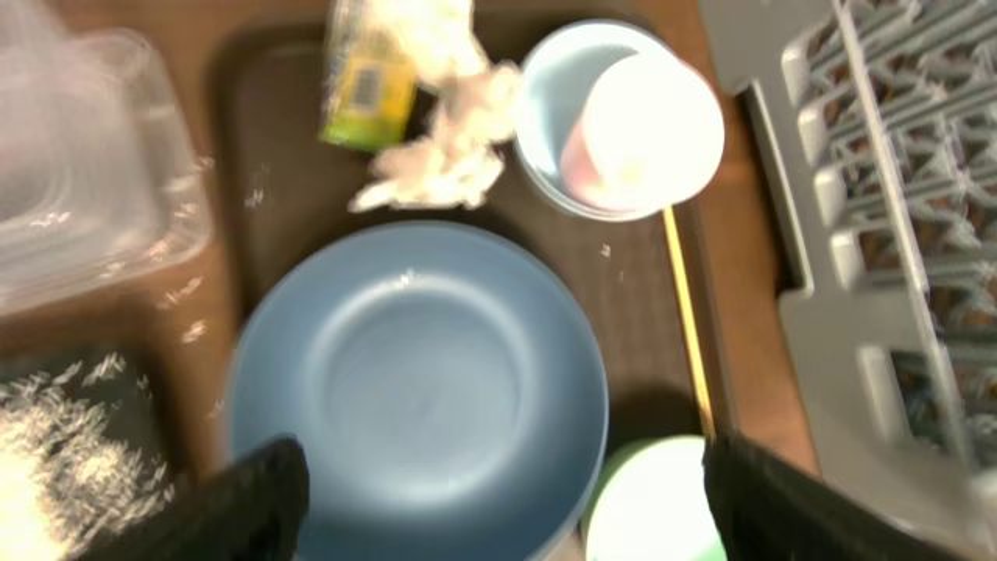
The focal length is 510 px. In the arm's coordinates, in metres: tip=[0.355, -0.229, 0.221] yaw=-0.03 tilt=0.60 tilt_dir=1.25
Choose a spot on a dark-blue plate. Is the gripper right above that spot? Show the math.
Dark-blue plate: pixel (421, 360)
Going straight down, the gripper lands at: (430, 374)
Offset right in the picture ≈ -0.005 m
Offset up in the picture ≈ 0.009 m
Picture right, in the arm's axes = (cos(yaw), sin(yaw)) = (cos(-0.03), sin(-0.03)) = (1.000, -0.030)
Picture up, in the arm's axes = (-sin(yaw), cos(yaw)) = (0.030, 1.000)
Move = offset right * picture right + offset up * picture up = -0.005 * (1.000, -0.030) + 0.009 * (0.030, 1.000) = (-0.005, 0.009) m
Target = tip + move = (0.355, -0.229) + (-0.005, 0.009) = (0.350, -0.220) m
Distance to move = sqrt((-0.005)^2 + 0.009^2) = 0.010 m
Lined up (within 0.02 m)? 0.010 < 0.02, so yes
